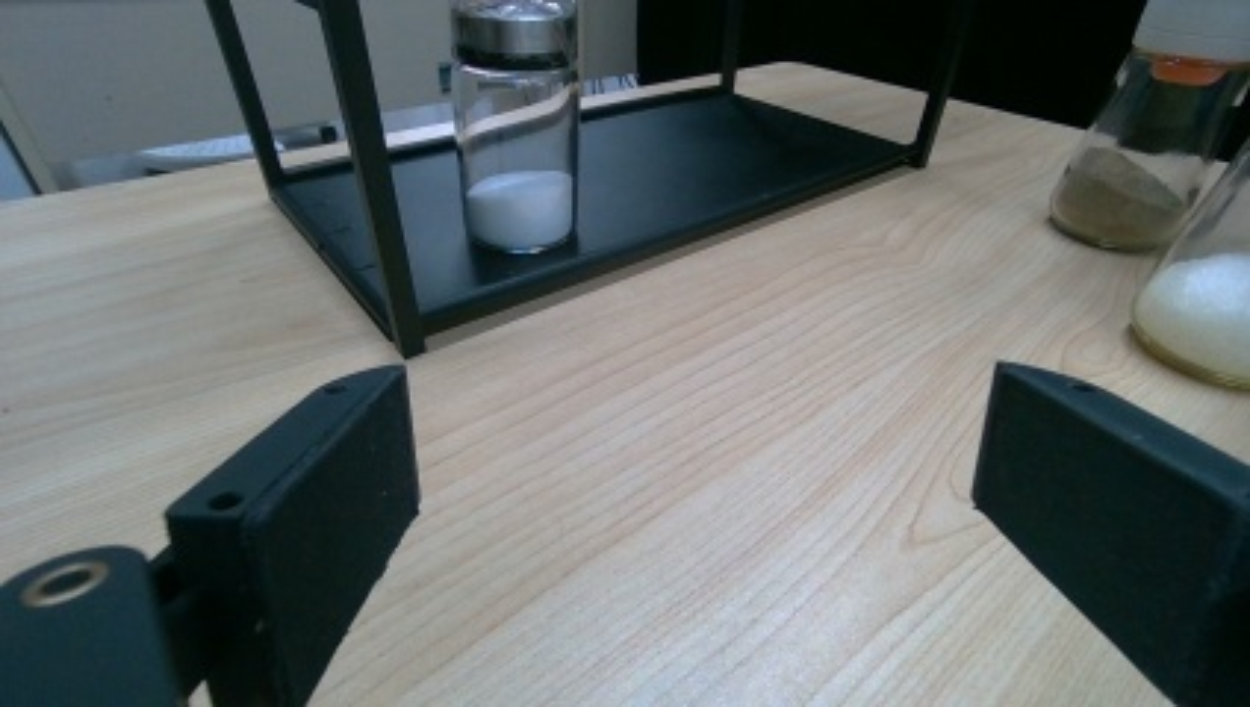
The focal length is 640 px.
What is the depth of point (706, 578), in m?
0.19
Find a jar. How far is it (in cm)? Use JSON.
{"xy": [514, 36], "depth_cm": 26.6}
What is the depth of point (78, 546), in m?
0.19
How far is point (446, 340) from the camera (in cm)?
28.1
